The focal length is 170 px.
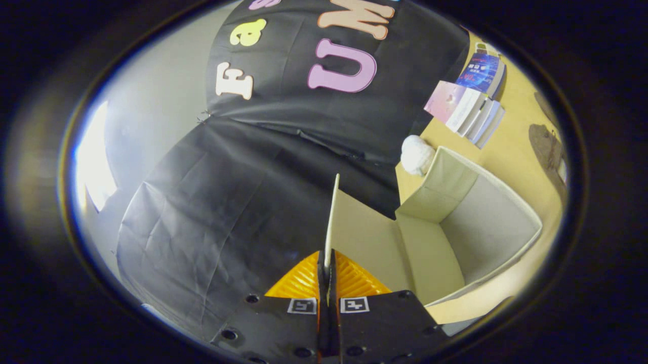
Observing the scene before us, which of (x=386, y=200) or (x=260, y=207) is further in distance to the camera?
(x=386, y=200)

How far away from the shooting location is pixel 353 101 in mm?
712

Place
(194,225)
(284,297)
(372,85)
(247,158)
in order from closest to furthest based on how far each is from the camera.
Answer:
(284,297)
(194,225)
(372,85)
(247,158)

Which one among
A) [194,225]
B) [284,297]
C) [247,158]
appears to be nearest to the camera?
[284,297]

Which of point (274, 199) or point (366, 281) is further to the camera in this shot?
point (274, 199)

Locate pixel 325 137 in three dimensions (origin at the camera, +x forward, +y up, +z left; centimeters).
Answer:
(92.4, 34.3, 1.6)

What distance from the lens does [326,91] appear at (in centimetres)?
69.6

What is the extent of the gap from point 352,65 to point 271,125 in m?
0.623

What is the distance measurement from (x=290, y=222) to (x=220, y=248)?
0.315 meters

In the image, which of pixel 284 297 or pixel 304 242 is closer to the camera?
pixel 284 297

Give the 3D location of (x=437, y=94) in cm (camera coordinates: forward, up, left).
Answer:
(39.4, 38.1, -38.3)

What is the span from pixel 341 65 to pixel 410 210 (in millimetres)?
755

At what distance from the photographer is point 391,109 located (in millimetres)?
688

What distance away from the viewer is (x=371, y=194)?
79.8 cm

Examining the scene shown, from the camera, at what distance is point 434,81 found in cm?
47.5

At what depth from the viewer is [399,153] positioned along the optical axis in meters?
0.878

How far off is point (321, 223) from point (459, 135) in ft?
1.944

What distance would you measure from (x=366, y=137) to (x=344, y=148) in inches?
6.07

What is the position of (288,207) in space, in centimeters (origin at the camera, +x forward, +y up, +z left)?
(66.9, -8.8, 16.4)

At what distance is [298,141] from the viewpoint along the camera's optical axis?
891mm

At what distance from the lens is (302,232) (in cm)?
61.6

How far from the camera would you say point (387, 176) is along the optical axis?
0.904 metres

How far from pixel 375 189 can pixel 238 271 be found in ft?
2.464
